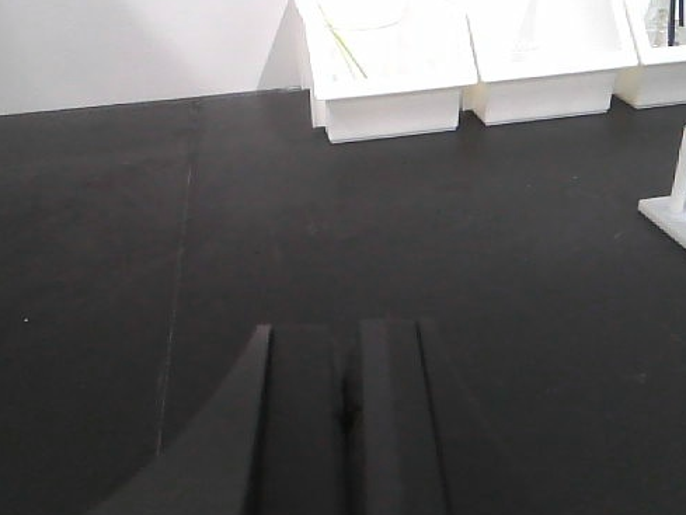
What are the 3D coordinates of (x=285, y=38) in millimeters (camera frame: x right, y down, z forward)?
(-69, -264, 814)

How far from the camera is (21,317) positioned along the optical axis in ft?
1.48

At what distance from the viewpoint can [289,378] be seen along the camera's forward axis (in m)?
0.10

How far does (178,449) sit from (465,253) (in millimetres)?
414

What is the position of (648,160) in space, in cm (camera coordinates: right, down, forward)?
(26.4, -8.4, 59.3)

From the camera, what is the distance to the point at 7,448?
35.3 cm

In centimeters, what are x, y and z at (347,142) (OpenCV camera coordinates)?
(0.5, -11.3, 67.3)

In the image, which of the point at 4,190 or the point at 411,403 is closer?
the point at 411,403

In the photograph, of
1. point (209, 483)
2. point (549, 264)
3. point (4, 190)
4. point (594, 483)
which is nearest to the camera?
point (209, 483)

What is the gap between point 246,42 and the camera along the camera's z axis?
0.81m

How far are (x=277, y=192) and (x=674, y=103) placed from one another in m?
0.43

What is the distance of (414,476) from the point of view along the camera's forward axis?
8.0 centimetres

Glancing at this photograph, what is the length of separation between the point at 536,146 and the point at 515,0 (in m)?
0.28

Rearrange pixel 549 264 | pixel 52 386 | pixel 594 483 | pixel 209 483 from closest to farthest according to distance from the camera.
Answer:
pixel 209 483 → pixel 594 483 → pixel 52 386 → pixel 549 264

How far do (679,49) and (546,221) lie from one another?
0.28 meters

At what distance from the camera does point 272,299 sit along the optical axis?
44.9 cm

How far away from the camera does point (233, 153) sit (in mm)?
667

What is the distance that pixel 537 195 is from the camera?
0.55m

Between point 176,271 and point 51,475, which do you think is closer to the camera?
point 51,475

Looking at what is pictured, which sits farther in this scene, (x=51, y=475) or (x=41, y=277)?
(x=41, y=277)

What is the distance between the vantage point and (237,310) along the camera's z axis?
442 millimetres

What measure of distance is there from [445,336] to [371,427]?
1.061 ft

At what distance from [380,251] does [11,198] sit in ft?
1.12
